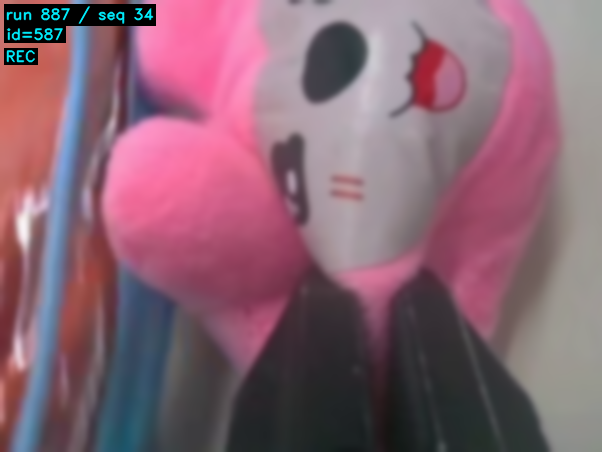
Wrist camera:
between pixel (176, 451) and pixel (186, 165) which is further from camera pixel (176, 451)
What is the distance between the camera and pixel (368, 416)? 6.1 centimetres
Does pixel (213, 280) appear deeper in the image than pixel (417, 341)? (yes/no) yes
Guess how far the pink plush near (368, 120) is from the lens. 8.8 centimetres
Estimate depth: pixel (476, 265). 10.2 centimetres
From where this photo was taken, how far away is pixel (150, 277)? 9.3 centimetres
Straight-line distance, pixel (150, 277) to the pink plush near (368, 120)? 4.3 centimetres
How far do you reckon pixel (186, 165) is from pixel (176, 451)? 6.7 centimetres
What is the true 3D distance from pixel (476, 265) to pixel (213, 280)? 4.7 centimetres
